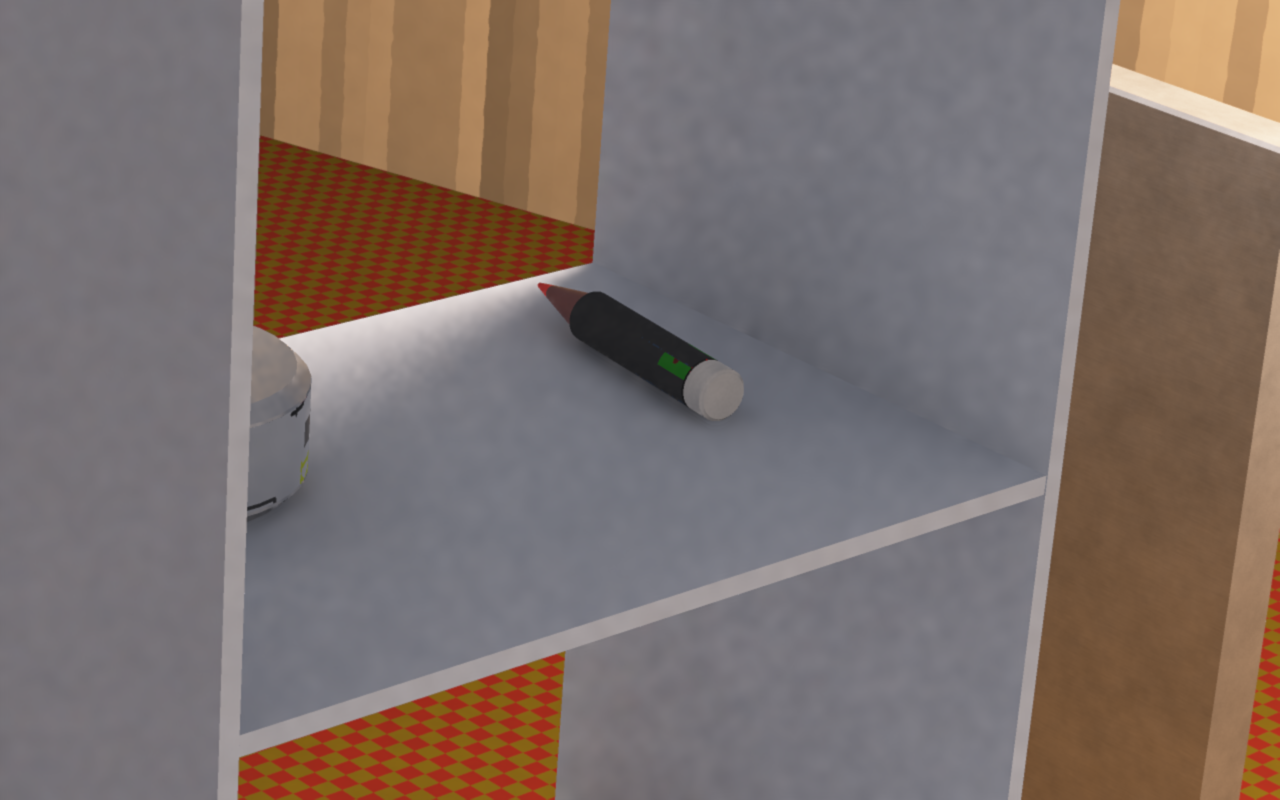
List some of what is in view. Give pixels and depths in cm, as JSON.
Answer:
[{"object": "marker", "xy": [649, 351], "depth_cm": 112.0}]

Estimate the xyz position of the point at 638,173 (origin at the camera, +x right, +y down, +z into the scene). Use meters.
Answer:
(0.000, -0.072, 1.196)

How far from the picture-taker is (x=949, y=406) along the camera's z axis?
3.645ft

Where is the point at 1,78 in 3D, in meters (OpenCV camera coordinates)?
(-0.156, -0.078, 0.913)

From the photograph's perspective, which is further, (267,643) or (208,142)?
(267,643)

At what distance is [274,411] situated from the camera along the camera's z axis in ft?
3.310

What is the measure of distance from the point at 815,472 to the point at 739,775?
17.7 cm

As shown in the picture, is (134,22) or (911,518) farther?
(911,518)

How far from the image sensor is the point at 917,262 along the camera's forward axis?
1.109 metres

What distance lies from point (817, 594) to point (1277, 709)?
2677mm

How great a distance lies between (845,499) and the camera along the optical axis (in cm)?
106.1

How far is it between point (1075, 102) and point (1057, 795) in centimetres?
250.6

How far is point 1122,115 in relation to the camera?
326.0cm

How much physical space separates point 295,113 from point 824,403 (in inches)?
160.33

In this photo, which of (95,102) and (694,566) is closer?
(95,102)

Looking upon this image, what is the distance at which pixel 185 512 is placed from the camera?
2.922 feet

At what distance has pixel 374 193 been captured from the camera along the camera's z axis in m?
5.001

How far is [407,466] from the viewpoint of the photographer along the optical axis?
106.0 centimetres
